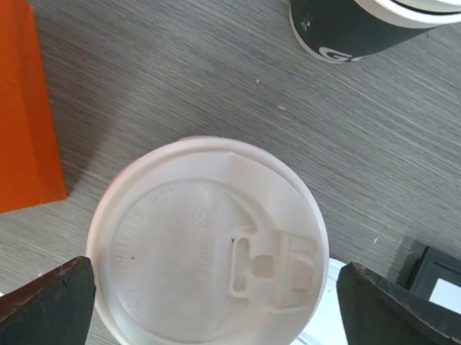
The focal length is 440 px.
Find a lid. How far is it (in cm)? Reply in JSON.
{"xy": [206, 248], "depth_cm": 15.2}
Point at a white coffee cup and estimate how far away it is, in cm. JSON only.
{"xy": [442, 0], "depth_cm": 15.2}
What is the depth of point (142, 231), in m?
0.149
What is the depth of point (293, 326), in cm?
15.7
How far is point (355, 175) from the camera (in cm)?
27.8
